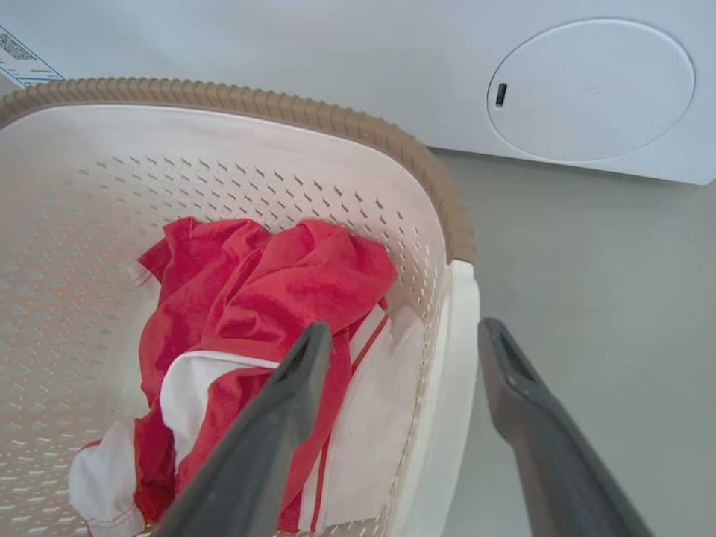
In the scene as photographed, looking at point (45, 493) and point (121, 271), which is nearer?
point (45, 493)

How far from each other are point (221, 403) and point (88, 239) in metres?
0.14

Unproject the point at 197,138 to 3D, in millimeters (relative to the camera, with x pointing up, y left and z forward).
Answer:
(69, 84, 208)

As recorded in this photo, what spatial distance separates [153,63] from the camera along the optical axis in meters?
0.31

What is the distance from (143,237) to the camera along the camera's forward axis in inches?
10.73

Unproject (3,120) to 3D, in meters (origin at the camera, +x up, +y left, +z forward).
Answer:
(0.071, 0.170, 0.190)

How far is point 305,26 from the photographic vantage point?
245mm

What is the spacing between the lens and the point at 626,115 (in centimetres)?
23.4

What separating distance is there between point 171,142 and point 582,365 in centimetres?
30.4

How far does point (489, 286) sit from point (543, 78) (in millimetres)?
146

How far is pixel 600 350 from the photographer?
0.822 ft

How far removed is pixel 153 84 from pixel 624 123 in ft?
0.94

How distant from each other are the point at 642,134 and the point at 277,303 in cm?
27.7

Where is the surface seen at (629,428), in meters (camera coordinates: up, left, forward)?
(-0.113, -0.192, 0.228)

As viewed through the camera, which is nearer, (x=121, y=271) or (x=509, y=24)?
(x=509, y=24)

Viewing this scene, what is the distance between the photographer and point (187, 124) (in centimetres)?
19.8

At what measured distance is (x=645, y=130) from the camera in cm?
23.9

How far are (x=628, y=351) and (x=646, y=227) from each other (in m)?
0.10

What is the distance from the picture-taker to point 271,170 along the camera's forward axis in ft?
0.71

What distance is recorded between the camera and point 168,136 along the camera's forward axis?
0.692 ft

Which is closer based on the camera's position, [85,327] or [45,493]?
[45,493]
